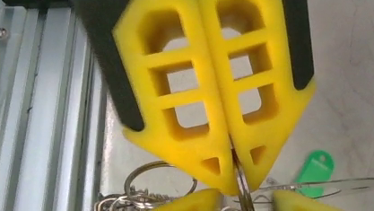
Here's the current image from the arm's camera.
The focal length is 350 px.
### If the end effector travels 0.09 meters straight along where it's pointed, does it stop short of the green plastic-headed key at (316, 172)? Format: JSON
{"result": true}

### teleop check: sideways distance from claw to the green plastic-headed key at (316, 172)? I need it in metres. No need to be exact. Format: JSON Use signs: + is right.
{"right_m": 0.06}

